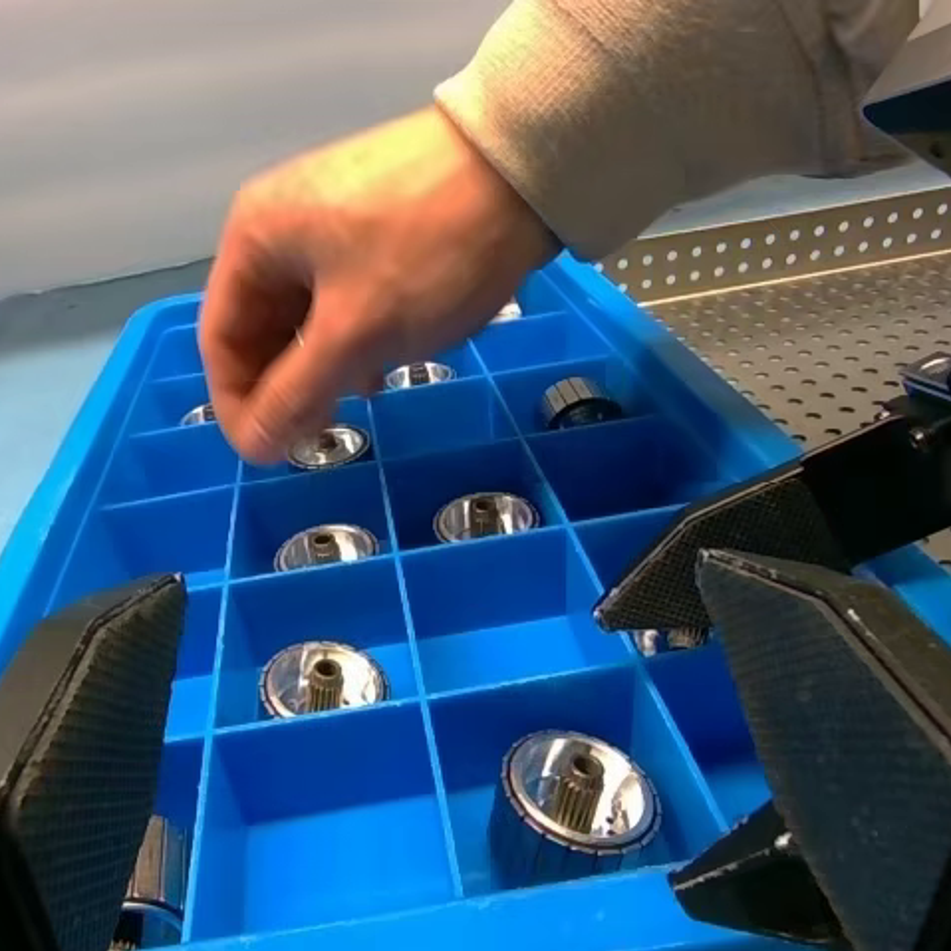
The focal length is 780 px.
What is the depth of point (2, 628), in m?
0.187
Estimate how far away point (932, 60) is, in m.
0.115
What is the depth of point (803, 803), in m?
0.084
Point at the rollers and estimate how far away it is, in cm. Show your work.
Pixel: (570, 785)
Endpoints: (493, 809), (660, 809)
Span in the image = 660 - 493 = 167 px
Actual span ≈ 3.5 cm
Distance from the camera = focal length · actual span / span in the image = 780 · 3.5 / 167 = 16.3 cm
